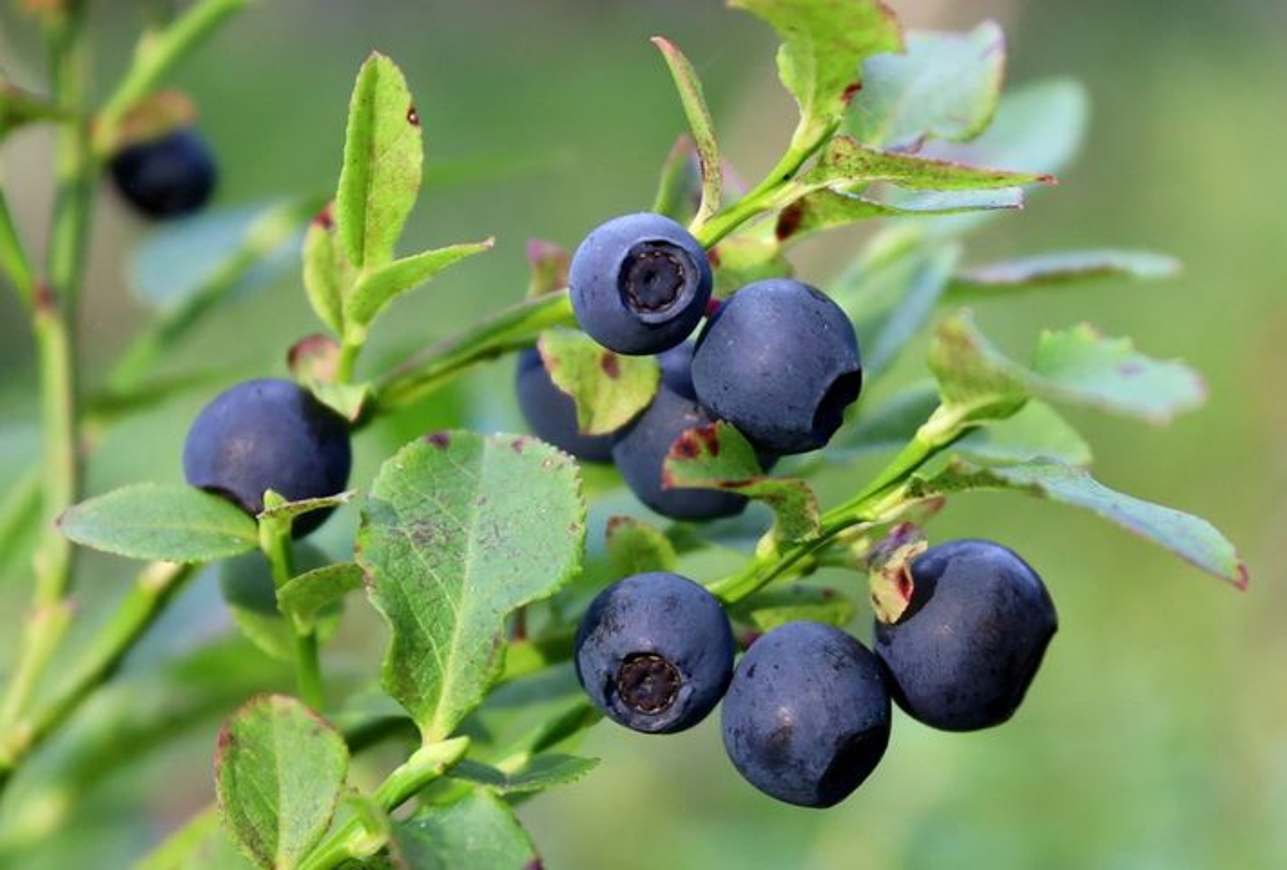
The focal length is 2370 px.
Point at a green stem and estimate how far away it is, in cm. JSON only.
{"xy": [847, 512], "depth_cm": 10.3}
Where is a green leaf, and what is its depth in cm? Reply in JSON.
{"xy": [1101, 504], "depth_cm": 9.4}
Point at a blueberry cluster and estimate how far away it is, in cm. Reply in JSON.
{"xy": [822, 667], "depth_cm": 10.1}
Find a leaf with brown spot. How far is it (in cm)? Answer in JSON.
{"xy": [463, 559], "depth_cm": 10.1}
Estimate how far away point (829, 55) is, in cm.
10.3
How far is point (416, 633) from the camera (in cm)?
10.1
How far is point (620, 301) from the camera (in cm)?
10.1
